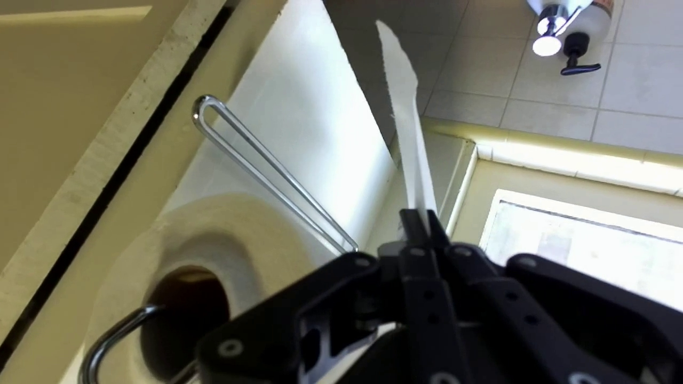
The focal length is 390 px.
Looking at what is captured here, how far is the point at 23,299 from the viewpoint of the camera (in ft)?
0.726

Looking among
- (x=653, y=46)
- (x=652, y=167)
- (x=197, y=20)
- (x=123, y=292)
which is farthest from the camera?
(x=653, y=46)

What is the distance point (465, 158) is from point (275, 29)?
1.143 ft

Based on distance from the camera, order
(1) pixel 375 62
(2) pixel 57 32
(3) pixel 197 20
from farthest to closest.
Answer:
(1) pixel 375 62, (2) pixel 57 32, (3) pixel 197 20

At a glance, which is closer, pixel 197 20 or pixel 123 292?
pixel 123 292

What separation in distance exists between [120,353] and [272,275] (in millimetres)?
69

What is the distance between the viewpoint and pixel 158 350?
16.2 centimetres

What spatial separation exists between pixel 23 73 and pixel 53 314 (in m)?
0.210

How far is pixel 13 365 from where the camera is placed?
223 millimetres

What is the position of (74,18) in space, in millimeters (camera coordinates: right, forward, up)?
(-226, 328, 147)

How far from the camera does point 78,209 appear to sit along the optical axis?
23.6 cm

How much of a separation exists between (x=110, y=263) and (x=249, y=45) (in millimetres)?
168

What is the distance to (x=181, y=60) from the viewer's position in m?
0.272

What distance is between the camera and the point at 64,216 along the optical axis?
231 millimetres

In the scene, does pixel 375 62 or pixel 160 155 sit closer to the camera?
pixel 160 155

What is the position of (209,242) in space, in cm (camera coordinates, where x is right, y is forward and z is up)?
(-6.0, 17.5, -2.2)

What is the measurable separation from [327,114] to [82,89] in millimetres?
192

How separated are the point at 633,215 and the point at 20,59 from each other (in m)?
0.682

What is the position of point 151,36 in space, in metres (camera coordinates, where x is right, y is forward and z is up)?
(-0.132, 0.267, 0.107)

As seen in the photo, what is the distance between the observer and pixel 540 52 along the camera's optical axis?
0.474 meters

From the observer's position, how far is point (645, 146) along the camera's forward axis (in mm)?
464

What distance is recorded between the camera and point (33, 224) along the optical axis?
220mm

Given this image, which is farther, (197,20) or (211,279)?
(197,20)
